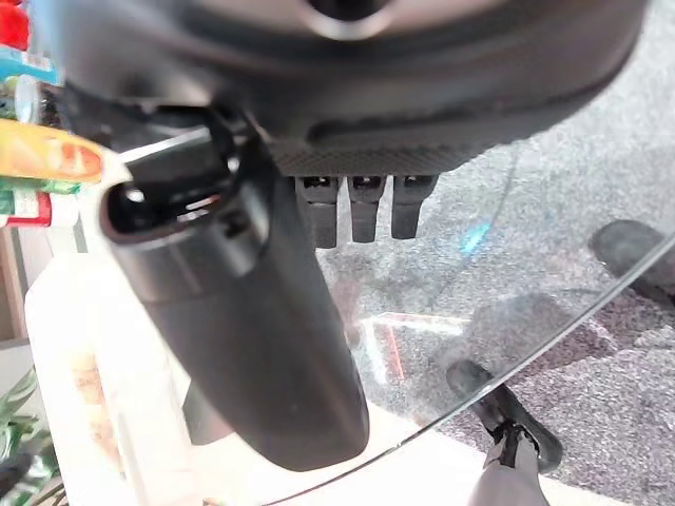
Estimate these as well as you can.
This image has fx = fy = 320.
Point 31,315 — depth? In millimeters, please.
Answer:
419
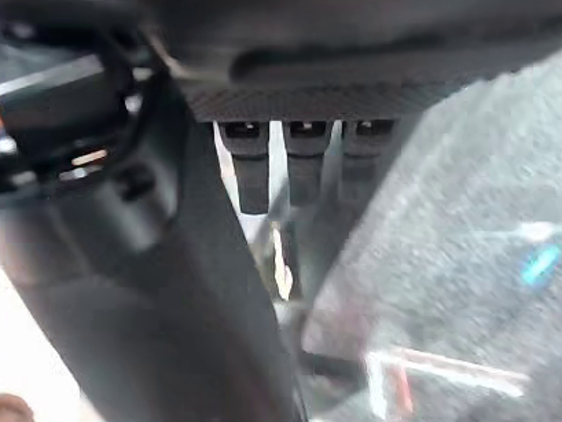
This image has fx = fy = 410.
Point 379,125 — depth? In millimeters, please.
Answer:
116
